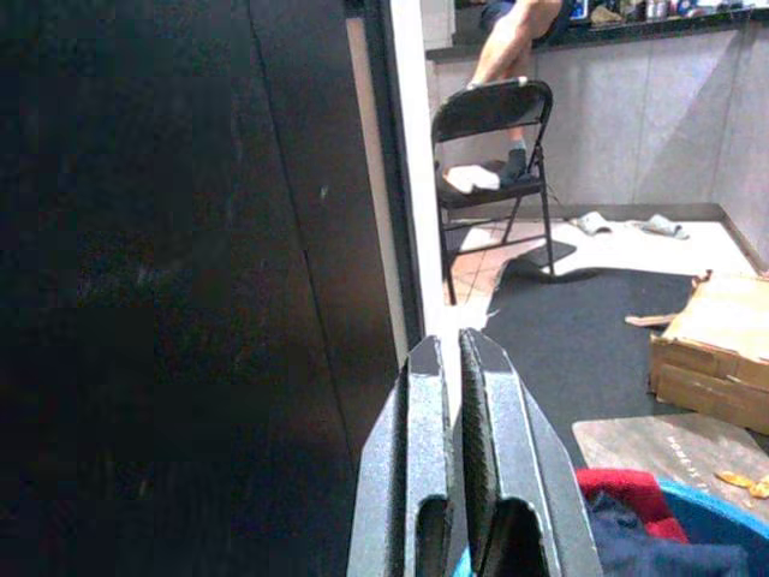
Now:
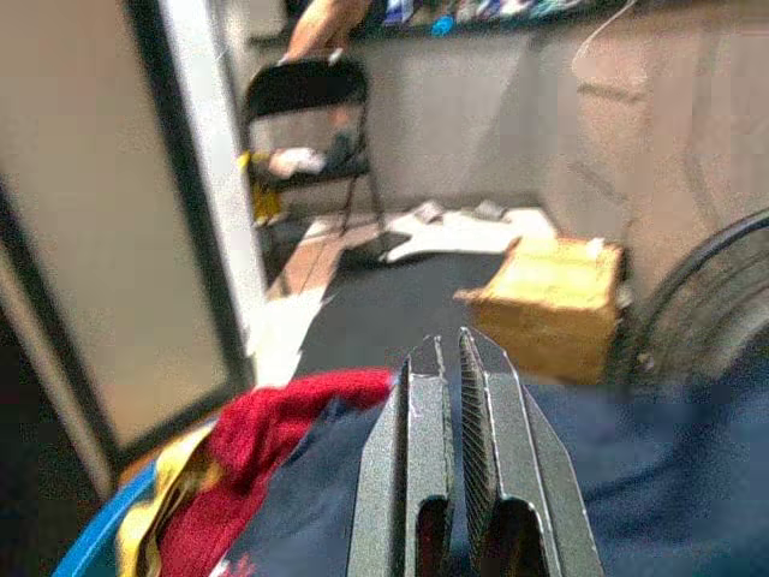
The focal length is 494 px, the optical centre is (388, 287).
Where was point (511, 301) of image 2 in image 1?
[702, 345]
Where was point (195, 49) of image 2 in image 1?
[413, 100]
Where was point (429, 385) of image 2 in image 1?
on the gripper
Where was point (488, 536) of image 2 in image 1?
on the gripper
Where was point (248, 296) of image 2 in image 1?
[433, 312]
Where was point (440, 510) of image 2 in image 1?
on the gripper
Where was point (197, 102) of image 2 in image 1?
[412, 147]
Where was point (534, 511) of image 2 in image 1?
on the gripper
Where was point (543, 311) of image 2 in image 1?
[739, 361]
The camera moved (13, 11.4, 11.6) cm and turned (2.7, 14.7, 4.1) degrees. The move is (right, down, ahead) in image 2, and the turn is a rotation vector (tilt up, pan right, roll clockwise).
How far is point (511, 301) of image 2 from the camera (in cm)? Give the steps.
Same point in image 1: (702, 345)
Lens distortion: small
With the camera's turn undone = (702, 345) rotated by (-2.7, -14.7, -4.1) degrees = (551, 345)
Disparity in y = 345 − 301 = 44 px
Pixels from centre = 345 − 287 = 58 px
Depth = (focal length × move down − pixels from centre × move ahead) / disparity = (494 × 11.4 − 58 × 11.6) / 44 = (5631.6 − 672.8) / 44 = 4958.8 / 44 = 112.7 cm
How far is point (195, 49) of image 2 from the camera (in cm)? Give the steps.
Same point in image 1: (413, 100)
Lens distortion: small
With the camera's turn undone = (413, 100) rotated by (-2.7, -14.7, -4.1) degrees = (273, 125)
Disparity in x = 273 − 195 = 78 px
Pixels from centre = 273 − 388 = -115 px
Depth = (focal length × move right − pixels from centre × move ahead) / disparity = (494 × 13 − (-115) × 11.6) / 78 = (6422 − (-1334)) / 78 = 7756 / 78 = 99.4 cm
